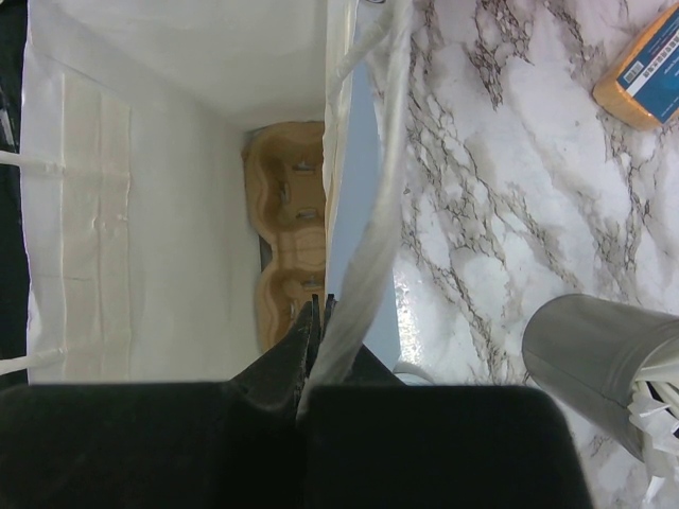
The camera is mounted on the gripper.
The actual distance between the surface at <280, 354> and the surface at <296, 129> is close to 26 cm.
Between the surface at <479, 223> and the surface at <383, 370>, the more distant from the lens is the surface at <479, 223>.
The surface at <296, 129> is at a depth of 32 cm.
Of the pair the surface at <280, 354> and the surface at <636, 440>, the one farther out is the surface at <636, 440>.
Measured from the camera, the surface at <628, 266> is 41 cm away.
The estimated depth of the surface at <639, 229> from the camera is 41 cm.
